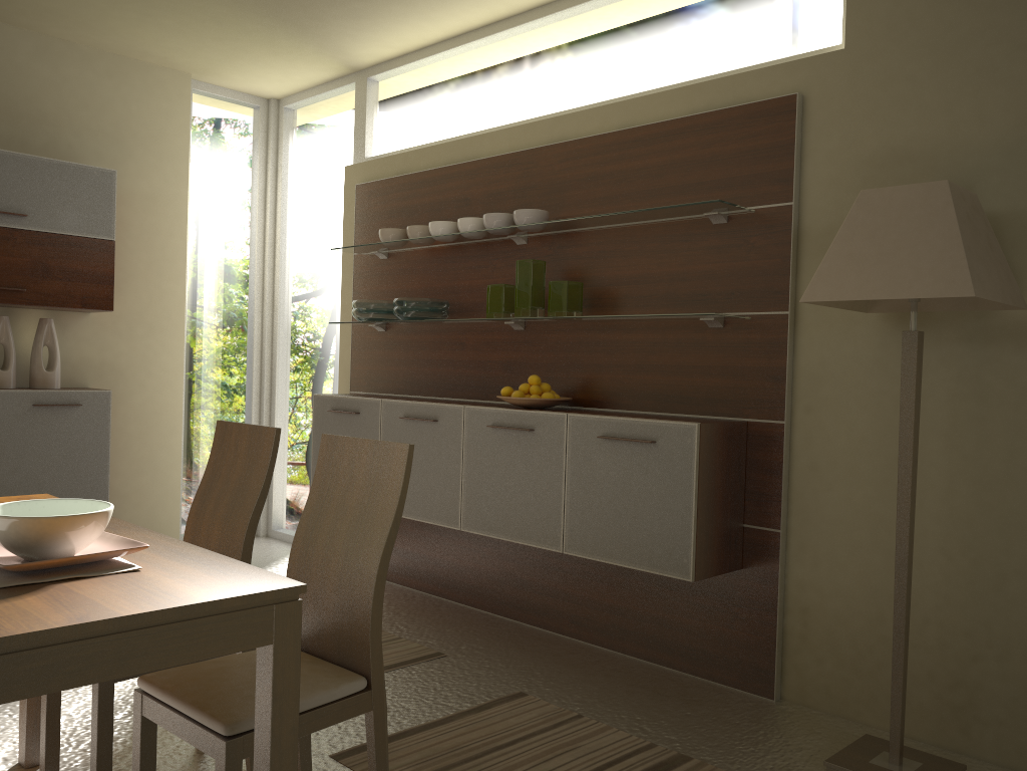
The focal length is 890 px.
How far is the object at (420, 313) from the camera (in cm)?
453.2
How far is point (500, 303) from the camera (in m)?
4.071
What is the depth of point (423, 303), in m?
4.497
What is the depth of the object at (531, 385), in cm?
394.2
